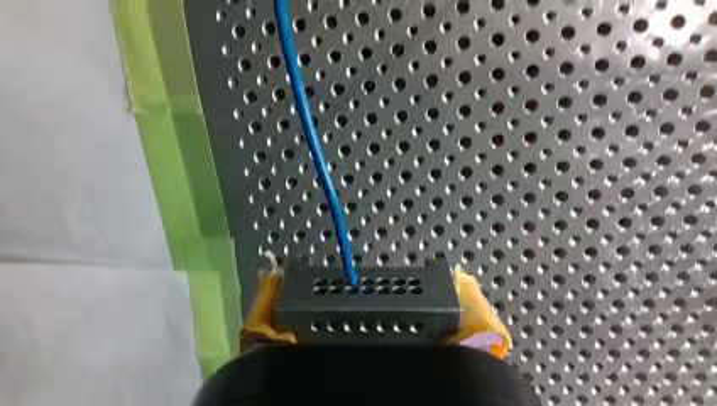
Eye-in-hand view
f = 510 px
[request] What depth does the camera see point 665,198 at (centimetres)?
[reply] 32.6 cm
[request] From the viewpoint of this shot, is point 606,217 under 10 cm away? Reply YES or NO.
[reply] NO
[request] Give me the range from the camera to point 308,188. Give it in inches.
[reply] 14.0 in
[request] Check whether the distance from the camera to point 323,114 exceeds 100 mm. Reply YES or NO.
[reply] YES
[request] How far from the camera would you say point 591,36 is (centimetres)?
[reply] 29.9 cm
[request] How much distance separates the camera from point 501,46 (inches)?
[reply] 12.1 in
